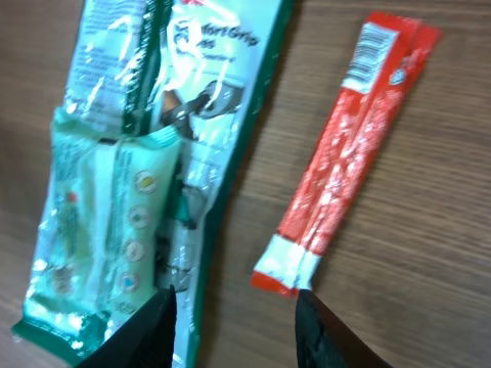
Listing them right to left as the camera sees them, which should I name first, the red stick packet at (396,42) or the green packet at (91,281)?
The red stick packet
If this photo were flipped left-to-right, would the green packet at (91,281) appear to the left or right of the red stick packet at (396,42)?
Right
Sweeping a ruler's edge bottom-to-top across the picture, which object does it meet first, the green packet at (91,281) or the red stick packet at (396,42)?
The green packet
